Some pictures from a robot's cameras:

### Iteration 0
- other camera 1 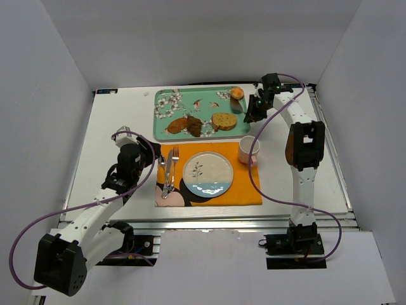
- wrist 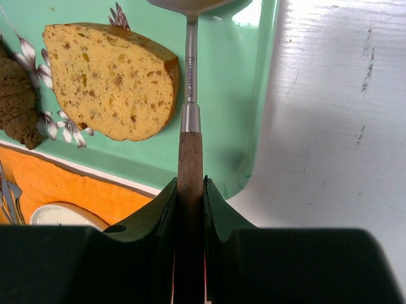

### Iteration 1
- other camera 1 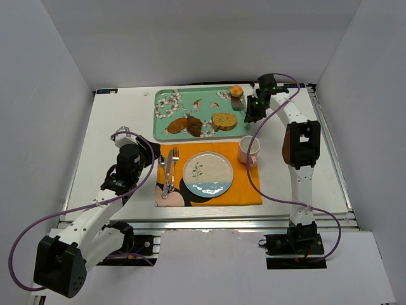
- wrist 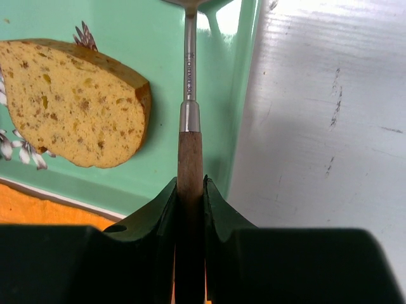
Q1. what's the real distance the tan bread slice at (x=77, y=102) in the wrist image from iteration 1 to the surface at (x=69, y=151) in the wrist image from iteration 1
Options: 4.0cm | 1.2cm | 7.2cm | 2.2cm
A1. 4.0cm

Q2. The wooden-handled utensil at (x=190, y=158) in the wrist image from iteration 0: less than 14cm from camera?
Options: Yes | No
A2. Yes

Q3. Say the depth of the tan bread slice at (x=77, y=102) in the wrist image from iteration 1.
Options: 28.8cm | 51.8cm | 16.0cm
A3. 16.0cm

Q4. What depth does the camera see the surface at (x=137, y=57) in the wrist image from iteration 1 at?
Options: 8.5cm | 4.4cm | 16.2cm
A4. 16.2cm

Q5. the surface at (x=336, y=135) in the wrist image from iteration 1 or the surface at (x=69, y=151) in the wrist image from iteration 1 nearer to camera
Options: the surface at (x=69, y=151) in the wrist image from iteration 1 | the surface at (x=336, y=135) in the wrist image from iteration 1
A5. the surface at (x=336, y=135) in the wrist image from iteration 1

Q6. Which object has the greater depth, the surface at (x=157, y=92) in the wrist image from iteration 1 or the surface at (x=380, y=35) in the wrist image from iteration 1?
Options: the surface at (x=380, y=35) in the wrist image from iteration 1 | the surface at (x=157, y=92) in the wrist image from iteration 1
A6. the surface at (x=157, y=92) in the wrist image from iteration 1

